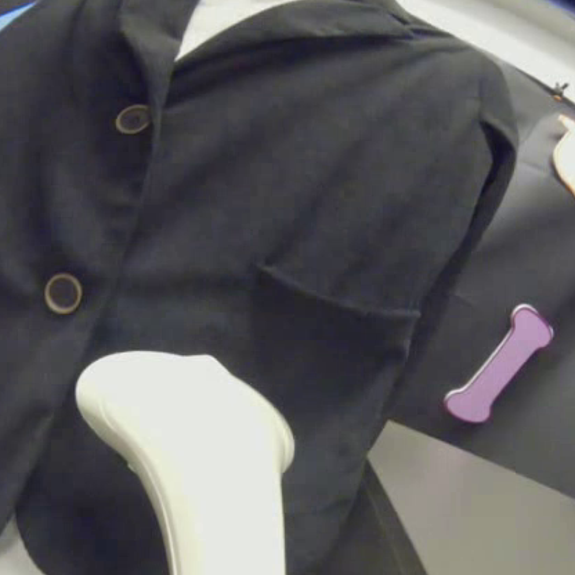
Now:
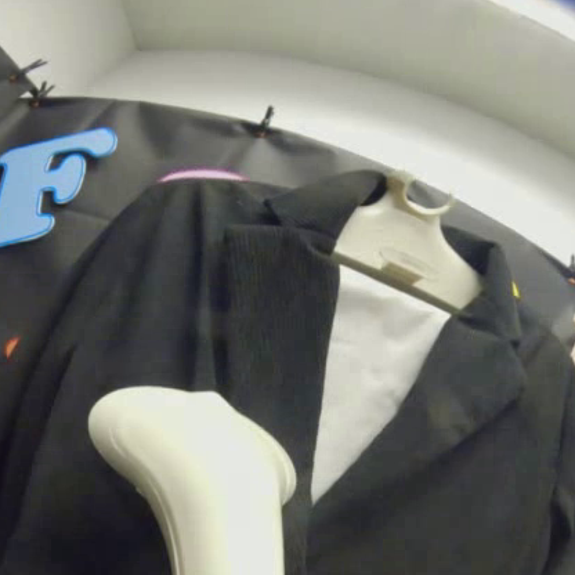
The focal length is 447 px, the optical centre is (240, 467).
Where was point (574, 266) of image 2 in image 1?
[557, 88]
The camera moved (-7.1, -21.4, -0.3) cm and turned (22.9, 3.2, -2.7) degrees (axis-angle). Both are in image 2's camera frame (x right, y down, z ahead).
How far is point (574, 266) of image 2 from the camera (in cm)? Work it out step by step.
In image 1: (557, 88)
Lens distortion: too large to triangulate
Estimated depth ≈ 77.0 cm
